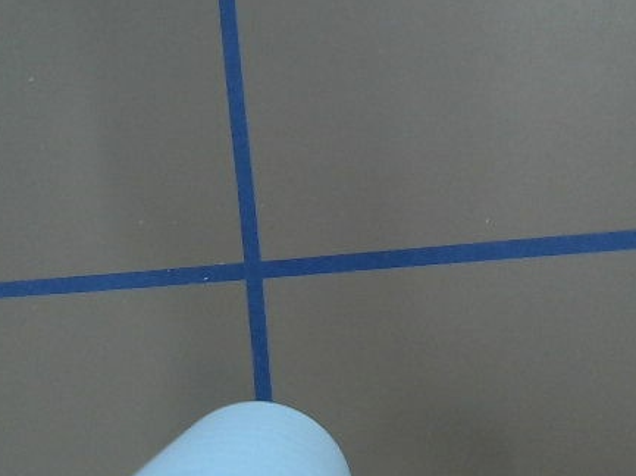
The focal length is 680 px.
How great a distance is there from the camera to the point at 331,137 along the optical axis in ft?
1.214

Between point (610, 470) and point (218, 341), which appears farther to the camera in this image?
point (218, 341)

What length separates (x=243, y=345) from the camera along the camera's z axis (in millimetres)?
375

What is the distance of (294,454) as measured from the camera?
0.171 m

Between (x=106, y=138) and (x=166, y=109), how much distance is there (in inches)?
1.60

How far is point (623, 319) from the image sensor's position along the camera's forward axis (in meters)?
0.339

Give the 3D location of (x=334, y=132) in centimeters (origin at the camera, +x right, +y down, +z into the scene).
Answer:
(0.9, -5.7, 37.0)

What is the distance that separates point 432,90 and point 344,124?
0.163ft

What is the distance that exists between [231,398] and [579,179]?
21.8 centimetres

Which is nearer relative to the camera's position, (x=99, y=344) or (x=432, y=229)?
(x=432, y=229)

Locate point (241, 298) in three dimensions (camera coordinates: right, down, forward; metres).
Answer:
(-0.043, 0.034, 0.376)

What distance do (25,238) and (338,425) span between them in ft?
0.706

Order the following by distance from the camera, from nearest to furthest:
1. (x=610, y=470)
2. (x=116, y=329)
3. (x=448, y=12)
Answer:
(x=610, y=470) → (x=448, y=12) → (x=116, y=329)

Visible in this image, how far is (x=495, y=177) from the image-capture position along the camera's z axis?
0.353 m

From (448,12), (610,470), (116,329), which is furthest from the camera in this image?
(116,329)

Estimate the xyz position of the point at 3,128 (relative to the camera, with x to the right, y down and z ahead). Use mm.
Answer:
(-190, -66, 408)

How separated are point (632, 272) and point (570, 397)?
0.228 feet

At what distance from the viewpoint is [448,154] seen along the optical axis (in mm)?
358

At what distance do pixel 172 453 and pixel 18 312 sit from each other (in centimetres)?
27.4

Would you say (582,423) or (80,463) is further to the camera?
(80,463)

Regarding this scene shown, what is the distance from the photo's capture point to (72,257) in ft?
1.302

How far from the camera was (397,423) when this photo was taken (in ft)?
1.174

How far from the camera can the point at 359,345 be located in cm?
36.3
